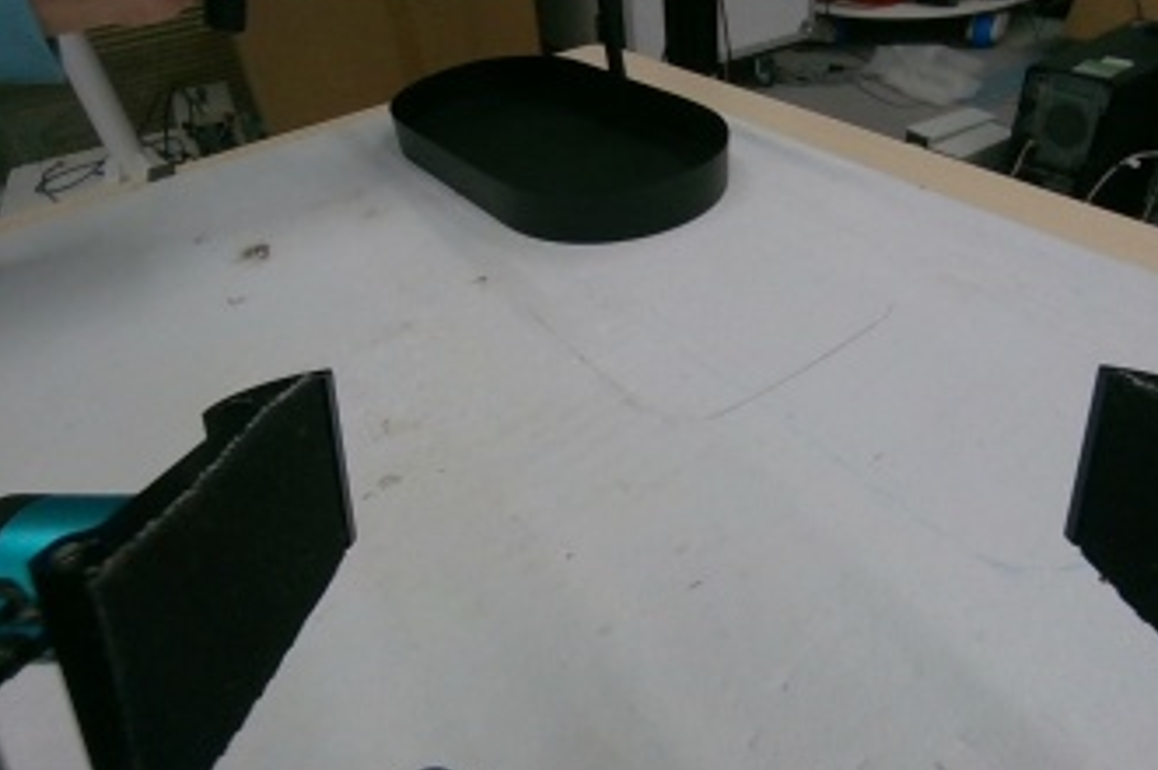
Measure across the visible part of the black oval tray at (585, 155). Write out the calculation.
True span ≈ 22.3 cm
Edge pixels: (404, 148), (725, 148)
Apparent span = 725 − 404 = 321 px
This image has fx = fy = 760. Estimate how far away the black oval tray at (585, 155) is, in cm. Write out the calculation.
Distance = focal length × true span / apparent span = 760 × 22.3 / 321 = 52.8 cm
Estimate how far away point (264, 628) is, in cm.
7.2
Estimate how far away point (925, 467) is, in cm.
27.6
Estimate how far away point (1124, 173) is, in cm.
144.1
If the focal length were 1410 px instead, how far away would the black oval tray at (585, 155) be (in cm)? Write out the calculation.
Distance = focal length × true span / apparent span = 1410 × 22.3 / 321 = 98.0 cm
